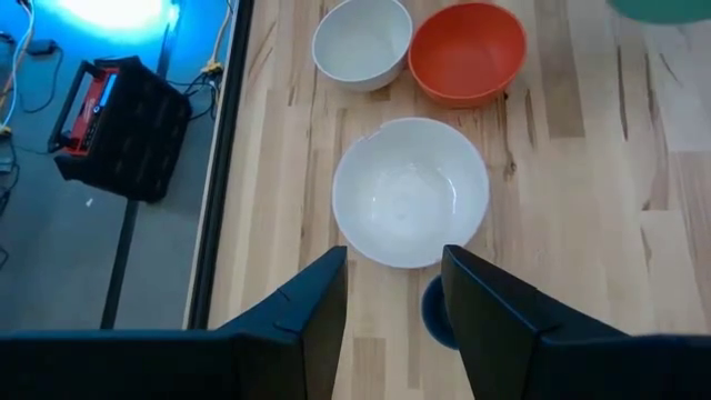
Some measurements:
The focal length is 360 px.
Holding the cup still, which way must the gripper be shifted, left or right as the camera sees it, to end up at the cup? right
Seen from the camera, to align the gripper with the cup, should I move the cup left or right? left
